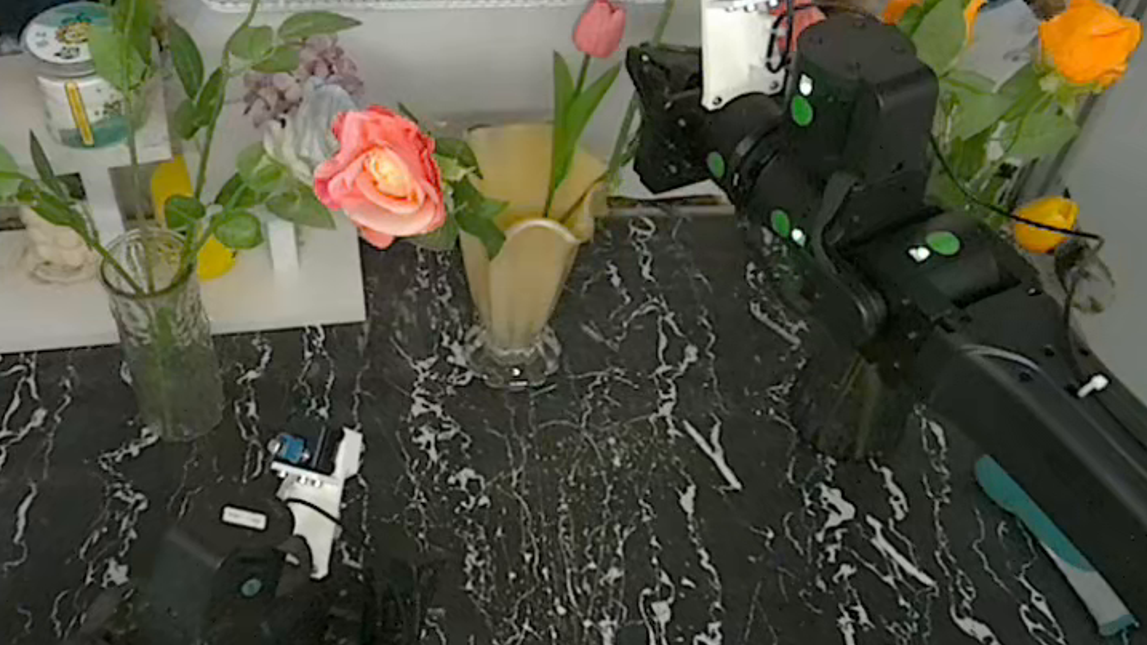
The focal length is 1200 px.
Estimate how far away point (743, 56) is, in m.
0.668
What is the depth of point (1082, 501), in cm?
51.1
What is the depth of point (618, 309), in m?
1.167
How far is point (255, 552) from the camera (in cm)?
61.3
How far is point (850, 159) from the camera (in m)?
0.584
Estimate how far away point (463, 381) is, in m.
1.108
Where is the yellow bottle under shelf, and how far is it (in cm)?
(215, 261), 115.4 cm
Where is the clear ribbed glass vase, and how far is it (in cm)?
(178, 381), 101.1 cm
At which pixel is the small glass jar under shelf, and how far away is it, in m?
(47, 253), 1.174 m
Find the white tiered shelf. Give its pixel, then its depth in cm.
(67, 208), 89.0 cm
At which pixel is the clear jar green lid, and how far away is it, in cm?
(75, 100), 93.3 cm
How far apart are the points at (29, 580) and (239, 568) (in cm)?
43.6
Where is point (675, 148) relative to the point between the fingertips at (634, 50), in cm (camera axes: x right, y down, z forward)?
1.1, 7.3, -7.3
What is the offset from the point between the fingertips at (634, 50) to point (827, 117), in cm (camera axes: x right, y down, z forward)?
6.0, 7.4, -18.5
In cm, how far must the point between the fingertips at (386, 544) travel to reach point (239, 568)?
21.4
